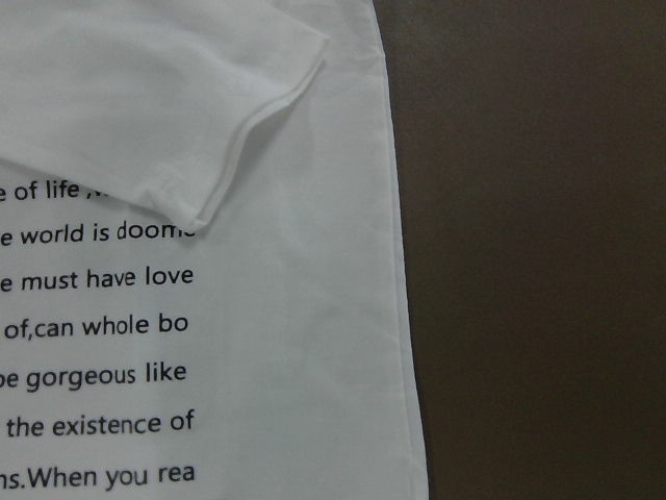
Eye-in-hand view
**Question:** The point at <95, 129> to the point at <537, 143>, how far (mm)? Leave out the unit.
**Answer:** 222

**Question:** is the point at <629, 466> closer than 100 mm to the camera
True or false?
**Answer:** False.

**Question:** Depth to the point at <393, 309>, please. Answer in mm. Leave out the unit.
**Answer:** 228

**Question:** Does the point at <391, 405> lie beyond 400 mm of the camera? True or false?
**Answer:** False.

**Question:** Depth to the point at <575, 432>, please. Answer in mm. Leave out the unit.
**Answer:** 220

